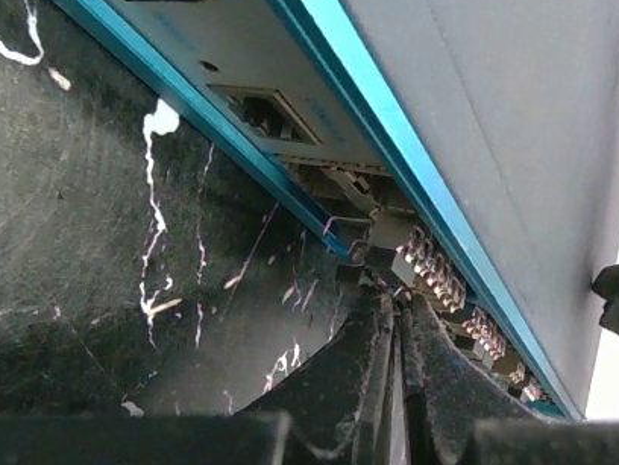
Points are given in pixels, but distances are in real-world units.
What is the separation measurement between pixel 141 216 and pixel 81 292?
0.016 m

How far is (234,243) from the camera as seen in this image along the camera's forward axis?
13.5 centimetres

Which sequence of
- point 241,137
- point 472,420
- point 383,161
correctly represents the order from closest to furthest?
1. point 472,420
2. point 383,161
3. point 241,137

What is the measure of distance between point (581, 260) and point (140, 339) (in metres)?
0.188

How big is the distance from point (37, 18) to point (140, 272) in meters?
0.043

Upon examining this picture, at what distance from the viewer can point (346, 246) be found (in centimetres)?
13.9

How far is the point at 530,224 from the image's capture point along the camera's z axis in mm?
164

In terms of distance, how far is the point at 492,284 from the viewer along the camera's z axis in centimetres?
14.4

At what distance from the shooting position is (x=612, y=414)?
2.398ft

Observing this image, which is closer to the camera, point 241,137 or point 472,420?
point 472,420

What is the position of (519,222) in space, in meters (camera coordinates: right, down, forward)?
(0.052, -0.002, 0.155)

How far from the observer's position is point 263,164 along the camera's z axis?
0.127 m

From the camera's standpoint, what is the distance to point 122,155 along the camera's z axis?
0.108 m

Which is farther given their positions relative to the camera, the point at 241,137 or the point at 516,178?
the point at 516,178

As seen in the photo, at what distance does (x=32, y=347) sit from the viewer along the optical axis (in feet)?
0.327

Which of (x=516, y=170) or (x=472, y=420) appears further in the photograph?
(x=516, y=170)

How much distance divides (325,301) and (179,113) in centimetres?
7.2

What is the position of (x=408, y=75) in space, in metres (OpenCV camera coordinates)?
(0.014, -0.022, 0.090)

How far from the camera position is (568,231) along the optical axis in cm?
21.6

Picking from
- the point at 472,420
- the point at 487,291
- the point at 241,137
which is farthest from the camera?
the point at 487,291

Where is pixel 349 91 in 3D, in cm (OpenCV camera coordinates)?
(0.5, -1.8, 8.2)

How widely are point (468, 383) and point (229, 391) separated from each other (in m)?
0.066
